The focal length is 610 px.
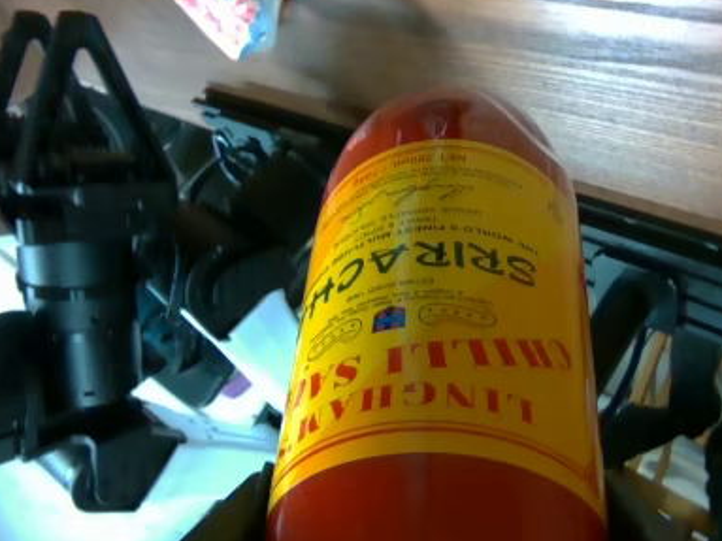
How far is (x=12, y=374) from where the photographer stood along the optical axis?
1.108 feet

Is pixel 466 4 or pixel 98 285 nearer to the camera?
pixel 466 4

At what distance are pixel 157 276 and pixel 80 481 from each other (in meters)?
0.128

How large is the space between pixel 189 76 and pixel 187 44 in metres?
0.048

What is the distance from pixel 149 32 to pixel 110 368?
316 millimetres

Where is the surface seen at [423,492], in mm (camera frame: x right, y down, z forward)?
(7, 26, 70)

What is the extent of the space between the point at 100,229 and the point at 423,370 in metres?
0.274

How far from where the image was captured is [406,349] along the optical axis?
83mm

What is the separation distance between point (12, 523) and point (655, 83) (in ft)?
9.329

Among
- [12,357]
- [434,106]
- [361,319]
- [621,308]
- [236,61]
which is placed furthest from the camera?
[236,61]

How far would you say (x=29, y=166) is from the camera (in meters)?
0.281

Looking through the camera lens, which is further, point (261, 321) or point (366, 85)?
point (261, 321)

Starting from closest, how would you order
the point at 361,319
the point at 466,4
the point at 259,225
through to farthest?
1. the point at 361,319
2. the point at 466,4
3. the point at 259,225

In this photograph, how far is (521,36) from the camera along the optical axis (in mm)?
265

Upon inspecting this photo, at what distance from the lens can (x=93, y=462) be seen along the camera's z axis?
0.372m

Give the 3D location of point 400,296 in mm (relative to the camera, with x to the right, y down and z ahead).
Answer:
(6, 4, 89)

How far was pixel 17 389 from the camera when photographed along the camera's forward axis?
13.37 inches

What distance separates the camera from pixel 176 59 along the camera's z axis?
0.546 meters

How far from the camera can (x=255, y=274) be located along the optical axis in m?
0.399

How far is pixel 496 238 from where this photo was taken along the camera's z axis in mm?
95

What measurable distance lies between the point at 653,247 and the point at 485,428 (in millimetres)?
244

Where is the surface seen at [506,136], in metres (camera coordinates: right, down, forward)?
(0.027, -0.025, 0.112)

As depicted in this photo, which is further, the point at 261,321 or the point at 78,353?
the point at 261,321
